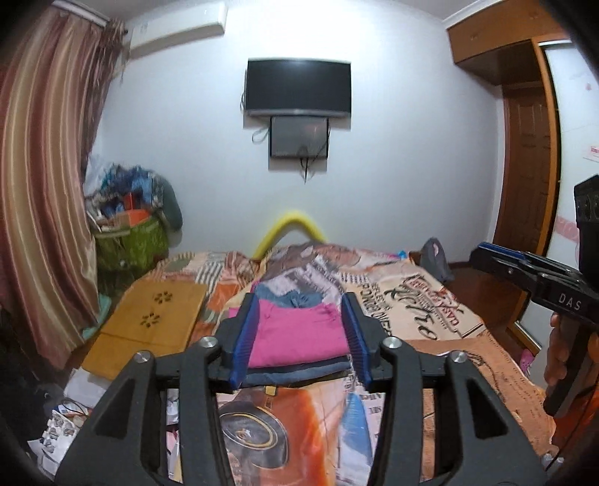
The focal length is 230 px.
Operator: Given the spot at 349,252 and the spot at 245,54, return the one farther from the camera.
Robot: the spot at 245,54
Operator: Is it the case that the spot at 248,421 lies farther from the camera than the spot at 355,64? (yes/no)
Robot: no
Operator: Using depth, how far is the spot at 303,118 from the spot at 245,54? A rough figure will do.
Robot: 0.7 m
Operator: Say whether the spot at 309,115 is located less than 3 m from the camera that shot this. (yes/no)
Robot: yes
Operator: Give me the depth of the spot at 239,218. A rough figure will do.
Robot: 1.7 m
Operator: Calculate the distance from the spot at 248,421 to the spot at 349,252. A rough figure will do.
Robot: 0.8 m
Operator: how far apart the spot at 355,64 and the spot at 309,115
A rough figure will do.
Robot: 0.6 m
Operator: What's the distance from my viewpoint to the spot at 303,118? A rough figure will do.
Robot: 1.4 m
